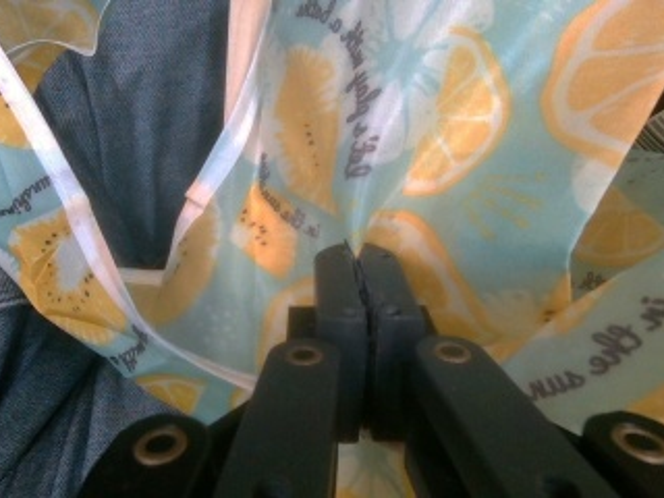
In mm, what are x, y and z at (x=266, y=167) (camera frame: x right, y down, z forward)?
(-19, -23, 128)

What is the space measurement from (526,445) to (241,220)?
0.306ft

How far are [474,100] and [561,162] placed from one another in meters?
0.022

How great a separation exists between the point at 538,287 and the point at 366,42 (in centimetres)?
7.7

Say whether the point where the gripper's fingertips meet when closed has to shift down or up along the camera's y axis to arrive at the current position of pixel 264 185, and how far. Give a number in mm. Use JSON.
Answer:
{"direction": "up", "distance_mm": 24}

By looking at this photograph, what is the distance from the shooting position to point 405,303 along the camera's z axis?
8.3cm

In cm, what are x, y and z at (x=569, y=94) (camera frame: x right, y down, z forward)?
(4.6, -3.0, 8.9)

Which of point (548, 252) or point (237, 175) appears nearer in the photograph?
point (548, 252)

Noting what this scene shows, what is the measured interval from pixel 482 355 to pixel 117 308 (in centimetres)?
8.5

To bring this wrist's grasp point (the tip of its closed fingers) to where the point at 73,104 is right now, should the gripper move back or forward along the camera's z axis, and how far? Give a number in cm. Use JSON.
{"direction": "forward", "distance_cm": 8.8}

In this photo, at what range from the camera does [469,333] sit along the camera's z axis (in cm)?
11.0

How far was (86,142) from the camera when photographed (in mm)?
202

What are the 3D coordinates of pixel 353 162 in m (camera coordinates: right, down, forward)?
(0.005, -0.020, 0.107)

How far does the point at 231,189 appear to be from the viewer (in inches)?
5.06

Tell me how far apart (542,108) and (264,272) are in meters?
0.077

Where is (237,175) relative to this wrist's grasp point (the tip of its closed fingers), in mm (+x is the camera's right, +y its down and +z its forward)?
(-31, -28, 16)

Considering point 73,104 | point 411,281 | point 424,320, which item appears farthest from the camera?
point 73,104

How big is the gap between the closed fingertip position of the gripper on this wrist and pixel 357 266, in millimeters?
13

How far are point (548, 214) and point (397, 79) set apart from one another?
5.3 cm

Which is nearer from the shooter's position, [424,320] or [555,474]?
[555,474]

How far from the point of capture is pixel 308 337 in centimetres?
8.3

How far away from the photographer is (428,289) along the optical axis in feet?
0.359

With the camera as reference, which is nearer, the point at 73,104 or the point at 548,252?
the point at 548,252

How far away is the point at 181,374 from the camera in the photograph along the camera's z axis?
0.113 meters

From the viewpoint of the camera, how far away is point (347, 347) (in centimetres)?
8.0

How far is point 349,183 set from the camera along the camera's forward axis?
0.359 ft

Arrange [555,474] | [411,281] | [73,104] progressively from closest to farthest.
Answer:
[555,474], [411,281], [73,104]
